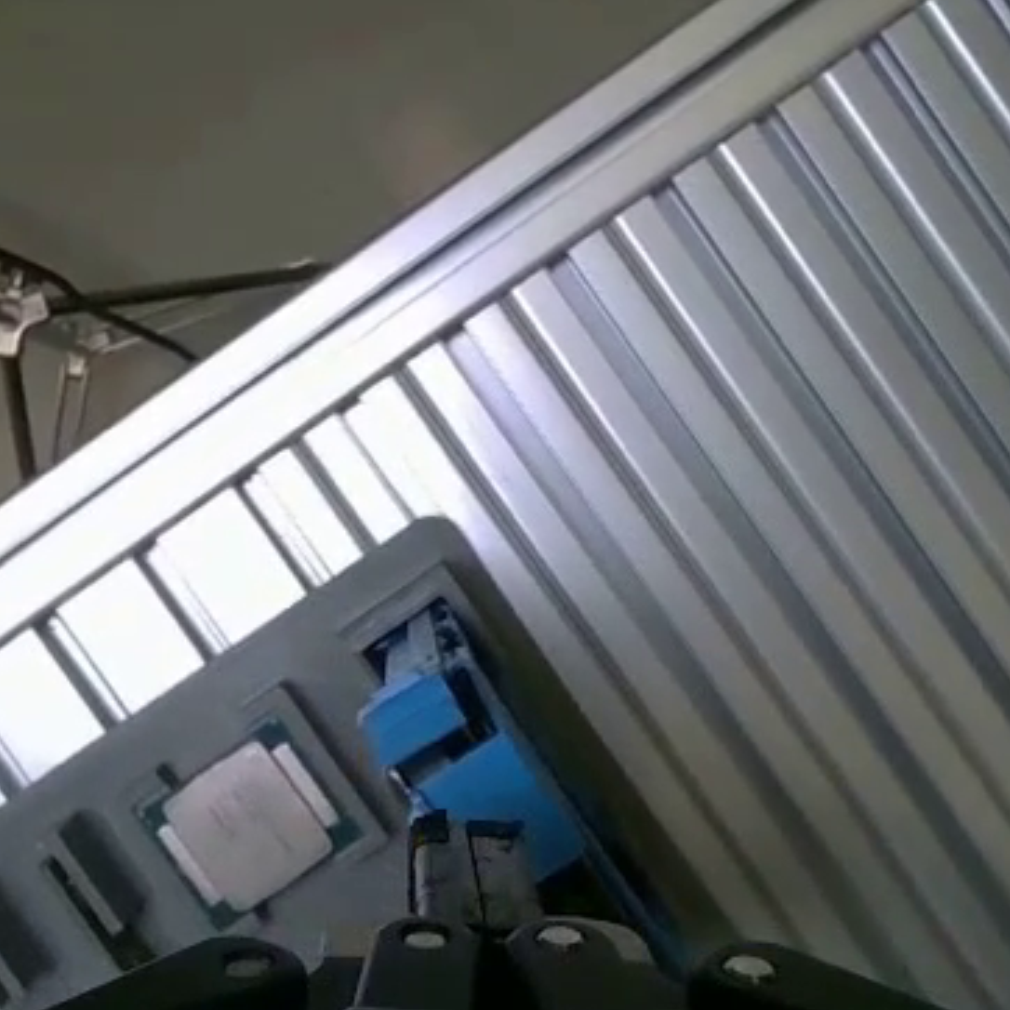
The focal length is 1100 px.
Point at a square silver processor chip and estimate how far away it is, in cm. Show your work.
Position in the image: (246, 827)
Opposite edges: (185, 871), (310, 781)
Span in the image = sqrt((310 - 185)**2 + (871 - 781)**2) = 154 px
True span ~ 4.7 cm
Depth = focal length * true span / span in the image = 1100 * 4.7 / 154 = 33.6 cm
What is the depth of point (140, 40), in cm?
113.0
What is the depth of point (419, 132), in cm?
111.8
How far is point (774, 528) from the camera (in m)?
0.35
